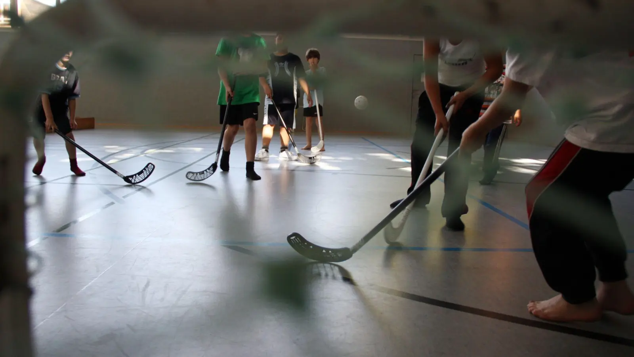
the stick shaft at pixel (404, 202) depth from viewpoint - 2.38 m
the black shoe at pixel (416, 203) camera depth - 3.67 m
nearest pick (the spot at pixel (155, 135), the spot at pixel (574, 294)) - the spot at pixel (155, 135)
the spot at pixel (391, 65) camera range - 1.01 m
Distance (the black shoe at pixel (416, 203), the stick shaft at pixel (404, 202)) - 1.32 m
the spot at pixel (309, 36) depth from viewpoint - 1.03 m
